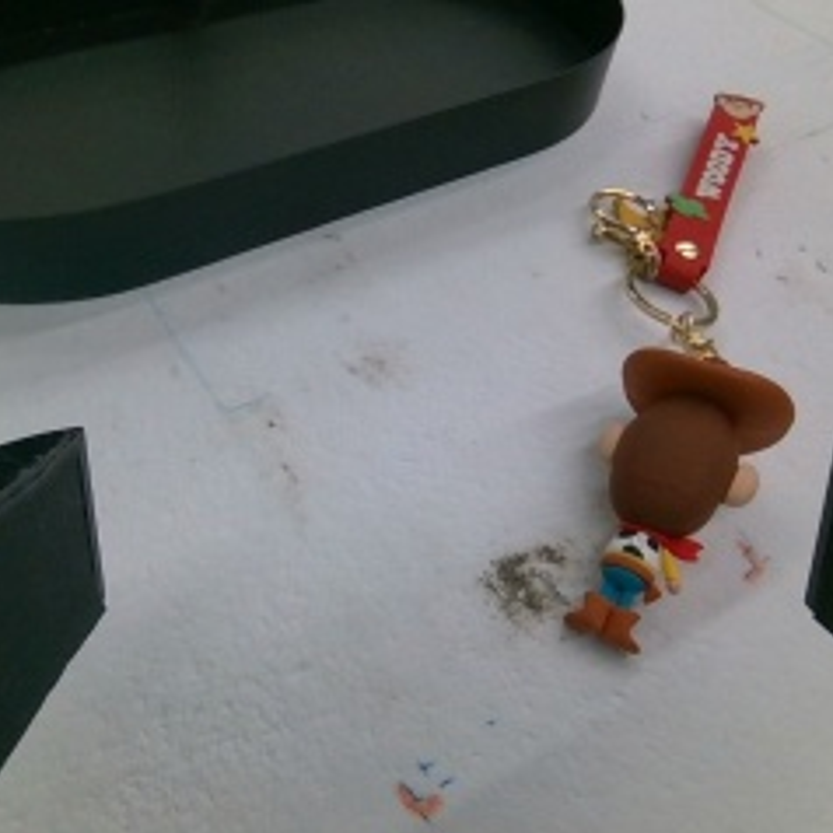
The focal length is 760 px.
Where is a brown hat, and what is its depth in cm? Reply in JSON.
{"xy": [663, 372], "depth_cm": 18.0}
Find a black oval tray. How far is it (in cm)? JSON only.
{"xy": [50, 148], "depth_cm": 25.7}
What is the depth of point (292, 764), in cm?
14.6
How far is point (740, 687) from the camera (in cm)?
16.3
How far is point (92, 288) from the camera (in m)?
0.215
